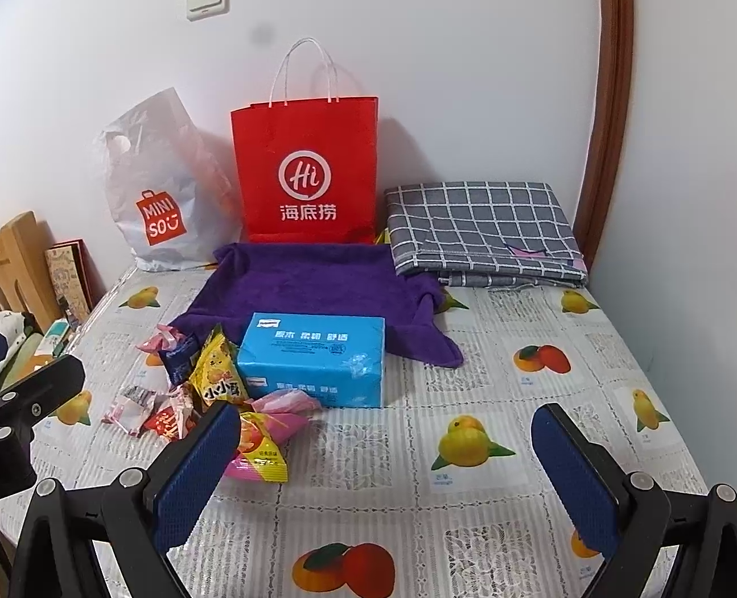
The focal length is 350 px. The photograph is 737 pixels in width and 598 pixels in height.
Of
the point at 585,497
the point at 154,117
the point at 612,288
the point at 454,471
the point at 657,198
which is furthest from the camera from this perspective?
the point at 612,288

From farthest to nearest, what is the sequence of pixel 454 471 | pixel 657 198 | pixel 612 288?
pixel 612 288 → pixel 657 198 → pixel 454 471

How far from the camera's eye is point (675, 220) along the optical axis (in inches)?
16.49

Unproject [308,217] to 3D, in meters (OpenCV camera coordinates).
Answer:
(-0.101, -0.137, 0.574)

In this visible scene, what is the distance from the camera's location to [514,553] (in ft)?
0.727

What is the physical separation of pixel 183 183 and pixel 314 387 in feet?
1.310

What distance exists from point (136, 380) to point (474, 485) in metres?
0.424

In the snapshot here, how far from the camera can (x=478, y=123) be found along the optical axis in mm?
592

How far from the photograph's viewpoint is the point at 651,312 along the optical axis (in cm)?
49.7

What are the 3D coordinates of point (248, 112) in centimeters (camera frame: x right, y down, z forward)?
(-18.8, -28.7, 46.2)

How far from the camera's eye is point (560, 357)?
413 mm

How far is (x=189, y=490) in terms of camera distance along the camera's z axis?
0.072m

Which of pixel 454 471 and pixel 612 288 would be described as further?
pixel 612 288

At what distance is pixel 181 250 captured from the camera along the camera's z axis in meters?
0.568

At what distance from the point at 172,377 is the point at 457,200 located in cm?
55.5

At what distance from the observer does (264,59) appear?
0.519m

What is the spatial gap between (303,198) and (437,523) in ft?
1.627

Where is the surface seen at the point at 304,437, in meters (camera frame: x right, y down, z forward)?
(-0.066, 0.140, 0.331)

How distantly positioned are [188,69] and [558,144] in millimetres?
768

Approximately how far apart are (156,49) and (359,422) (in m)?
0.778

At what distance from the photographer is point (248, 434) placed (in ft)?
0.881

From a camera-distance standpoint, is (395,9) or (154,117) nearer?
(154,117)

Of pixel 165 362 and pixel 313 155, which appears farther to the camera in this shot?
pixel 313 155
